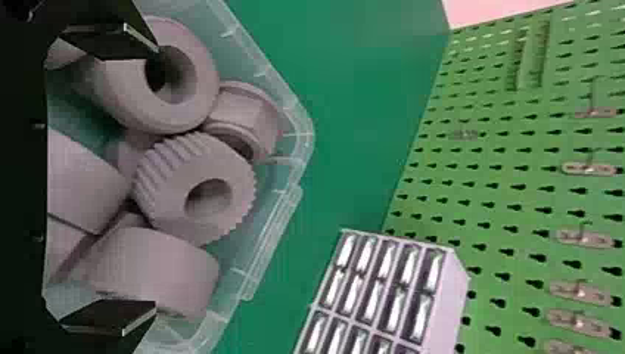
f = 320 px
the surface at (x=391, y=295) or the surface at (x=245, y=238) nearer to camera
It looks like the surface at (x=245, y=238) is nearer.
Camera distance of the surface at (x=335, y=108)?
The surface at (x=335, y=108) sits about 63.5 centimeters away.
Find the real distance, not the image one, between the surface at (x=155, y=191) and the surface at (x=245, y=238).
Looks like 10.6 centimeters.
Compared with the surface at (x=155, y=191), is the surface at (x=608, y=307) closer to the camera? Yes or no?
No
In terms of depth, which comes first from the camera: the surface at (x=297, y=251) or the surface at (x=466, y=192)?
The closer one is the surface at (x=297, y=251).
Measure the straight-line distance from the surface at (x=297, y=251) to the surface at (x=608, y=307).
Just about 50.2 centimeters.
